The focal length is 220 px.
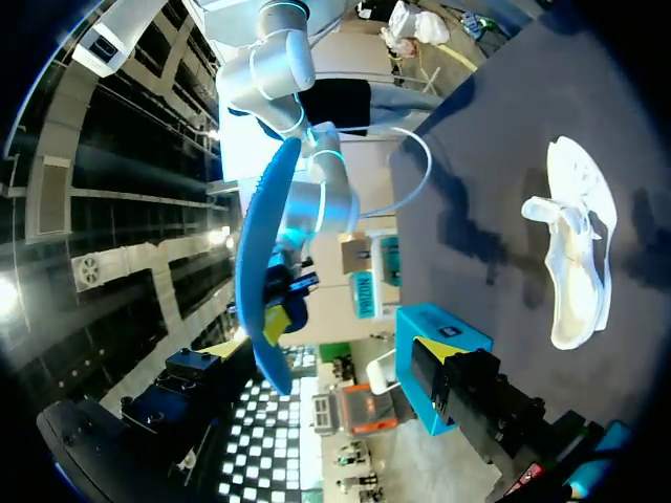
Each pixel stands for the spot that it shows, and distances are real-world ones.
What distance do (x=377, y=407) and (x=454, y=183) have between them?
10.296 ft

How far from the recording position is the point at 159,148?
11.133ft

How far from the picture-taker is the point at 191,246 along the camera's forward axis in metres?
4.87

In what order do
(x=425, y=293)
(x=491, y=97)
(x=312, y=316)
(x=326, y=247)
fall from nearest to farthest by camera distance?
(x=491, y=97) < (x=425, y=293) < (x=326, y=247) < (x=312, y=316)

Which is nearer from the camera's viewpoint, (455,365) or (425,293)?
(455,365)

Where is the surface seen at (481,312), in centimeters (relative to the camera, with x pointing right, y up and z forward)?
(37.7, -14.3, 46.0)

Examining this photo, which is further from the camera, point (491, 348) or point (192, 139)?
point (192, 139)

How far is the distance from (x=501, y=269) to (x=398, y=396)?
3.12 m

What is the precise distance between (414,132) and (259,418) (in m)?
7.23

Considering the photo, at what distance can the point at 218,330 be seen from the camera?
579.0 centimetres

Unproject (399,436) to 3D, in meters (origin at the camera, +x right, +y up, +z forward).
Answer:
(1.127, -3.050, 2.715)

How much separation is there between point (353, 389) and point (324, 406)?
1.664 feet

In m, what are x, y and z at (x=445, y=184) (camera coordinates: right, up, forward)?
(0.331, 0.213, 0.575)

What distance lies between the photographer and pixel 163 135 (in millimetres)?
3378

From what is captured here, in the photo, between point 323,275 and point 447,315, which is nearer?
point 447,315

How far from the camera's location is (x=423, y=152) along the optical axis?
66.4 cm

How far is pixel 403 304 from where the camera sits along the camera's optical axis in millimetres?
1053

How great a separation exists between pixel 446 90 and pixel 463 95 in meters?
1.49

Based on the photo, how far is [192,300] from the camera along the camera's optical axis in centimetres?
481.2

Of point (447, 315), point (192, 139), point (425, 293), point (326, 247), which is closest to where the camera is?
point (447, 315)

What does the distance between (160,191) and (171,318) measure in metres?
2.85

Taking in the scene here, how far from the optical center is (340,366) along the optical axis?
6.54 meters

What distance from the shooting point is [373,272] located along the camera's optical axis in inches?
75.11
